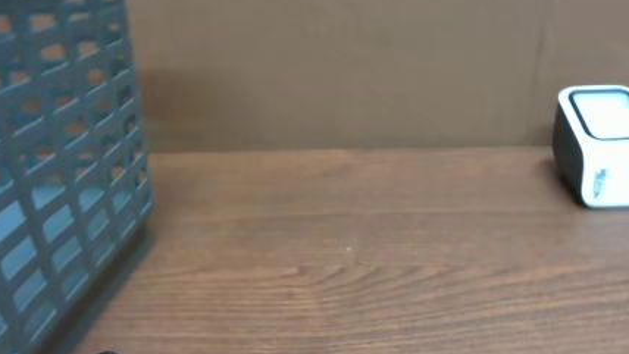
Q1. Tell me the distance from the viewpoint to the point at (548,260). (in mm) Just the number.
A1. 381

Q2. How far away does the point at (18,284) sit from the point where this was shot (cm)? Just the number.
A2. 28.0

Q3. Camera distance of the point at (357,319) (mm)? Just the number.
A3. 344

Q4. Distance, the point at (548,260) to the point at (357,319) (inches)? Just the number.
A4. 6.8

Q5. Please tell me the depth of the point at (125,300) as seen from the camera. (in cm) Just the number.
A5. 39.1

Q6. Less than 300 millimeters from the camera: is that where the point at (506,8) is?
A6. No

